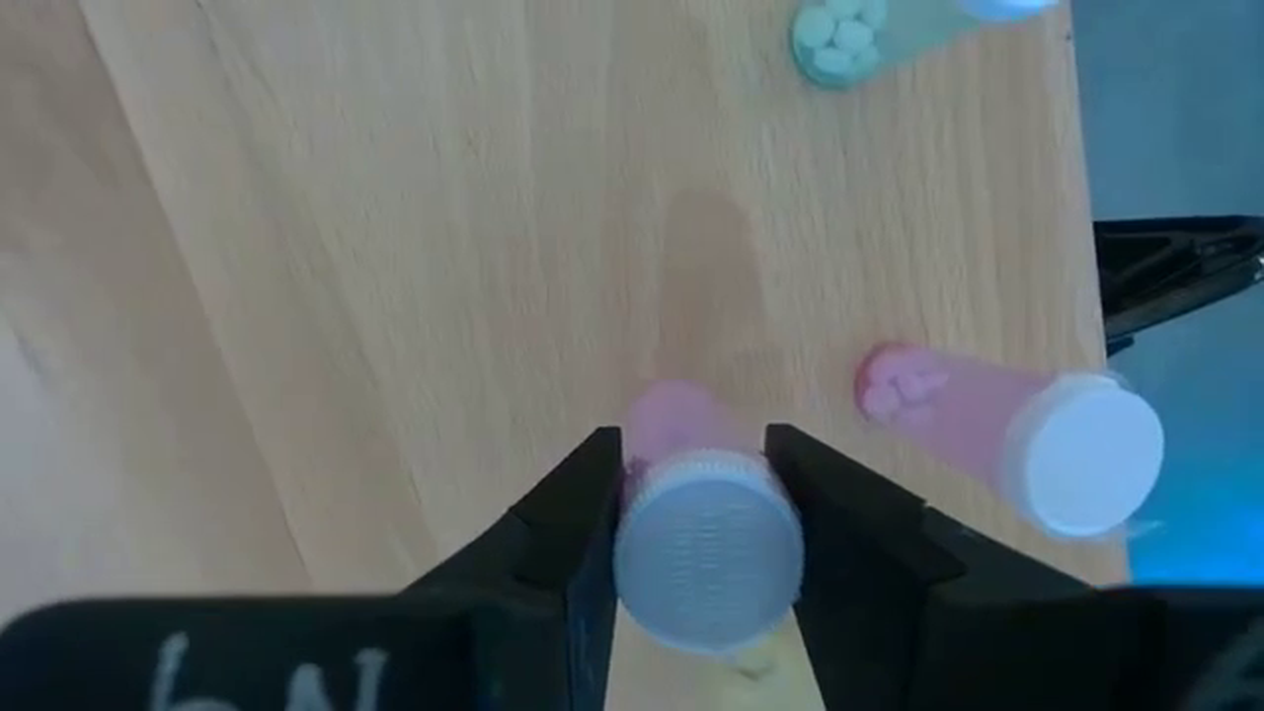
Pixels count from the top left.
The depth at the pink bottle seen at 1051,435 is ten centimetres.
The z-distance from the camera to the white cap seen at 708,542 is eight centimetres.
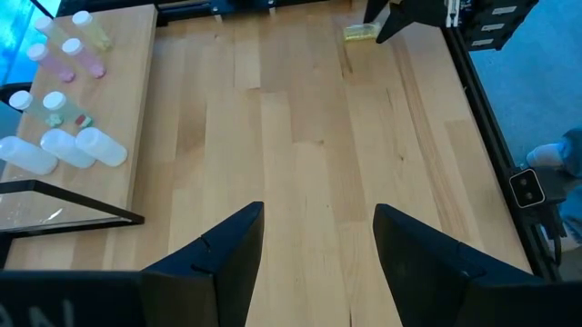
The depth at the cap seen at 55,99 is thirty-nine centimetres.
The z-distance from the camera to the small bottle seen at 94,141 is thirty-seven centimetres.
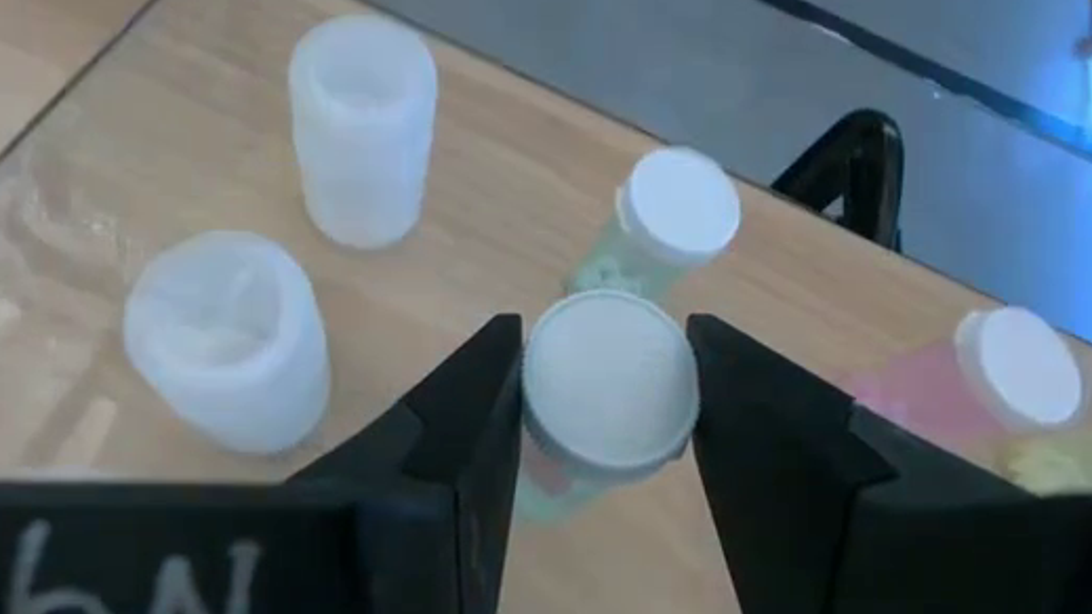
The depth at the white cap seen at 678,209 is fifteen centimetres.
